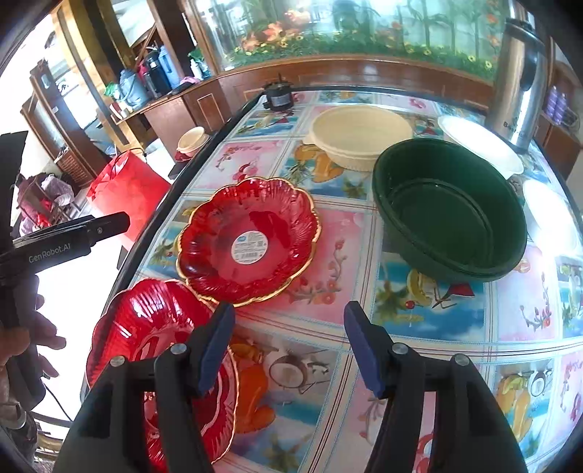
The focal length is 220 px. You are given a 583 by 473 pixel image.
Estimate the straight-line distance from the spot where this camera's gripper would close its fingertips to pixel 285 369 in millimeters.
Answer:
81

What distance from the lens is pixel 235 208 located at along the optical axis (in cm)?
27.3

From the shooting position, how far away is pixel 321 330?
0.186 metres

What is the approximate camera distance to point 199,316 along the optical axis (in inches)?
7.07

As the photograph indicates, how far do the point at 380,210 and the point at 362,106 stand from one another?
23.2 cm

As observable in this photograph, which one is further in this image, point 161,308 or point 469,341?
point 161,308

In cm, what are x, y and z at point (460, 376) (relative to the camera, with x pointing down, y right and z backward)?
(4.6, 6.0, -5.2)

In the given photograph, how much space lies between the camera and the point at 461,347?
14.4 cm

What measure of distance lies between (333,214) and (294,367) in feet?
0.540

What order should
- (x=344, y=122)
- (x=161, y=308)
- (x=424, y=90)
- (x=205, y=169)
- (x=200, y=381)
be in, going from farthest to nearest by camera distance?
(x=424, y=90)
(x=205, y=169)
(x=344, y=122)
(x=161, y=308)
(x=200, y=381)

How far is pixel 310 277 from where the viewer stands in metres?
0.215

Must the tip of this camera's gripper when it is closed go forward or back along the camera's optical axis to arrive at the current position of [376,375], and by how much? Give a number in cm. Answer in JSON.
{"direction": "back", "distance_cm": 6.3}

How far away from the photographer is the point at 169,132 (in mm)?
1263

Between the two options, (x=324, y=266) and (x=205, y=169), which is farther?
(x=205, y=169)

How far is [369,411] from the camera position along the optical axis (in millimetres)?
138

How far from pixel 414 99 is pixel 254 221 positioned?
0.471 metres

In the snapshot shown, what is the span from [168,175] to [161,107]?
0.646m

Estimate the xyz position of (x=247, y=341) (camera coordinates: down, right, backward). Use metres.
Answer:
(0.087, -0.038, -0.192)

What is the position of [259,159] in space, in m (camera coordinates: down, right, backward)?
(-0.138, -0.048, -0.336)

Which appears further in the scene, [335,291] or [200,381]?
[335,291]

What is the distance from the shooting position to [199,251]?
0.245 m

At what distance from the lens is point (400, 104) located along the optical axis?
1.218 feet

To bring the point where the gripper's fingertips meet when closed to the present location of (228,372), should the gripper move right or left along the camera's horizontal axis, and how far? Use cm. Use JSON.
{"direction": "left", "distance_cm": 4.4}

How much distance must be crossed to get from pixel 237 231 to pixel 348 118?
0.244m

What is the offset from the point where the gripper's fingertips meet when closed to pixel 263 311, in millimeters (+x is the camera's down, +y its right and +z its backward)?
(25, -26, -77)

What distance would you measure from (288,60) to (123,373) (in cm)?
129.8

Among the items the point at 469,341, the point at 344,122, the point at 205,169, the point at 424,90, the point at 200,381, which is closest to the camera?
the point at 200,381
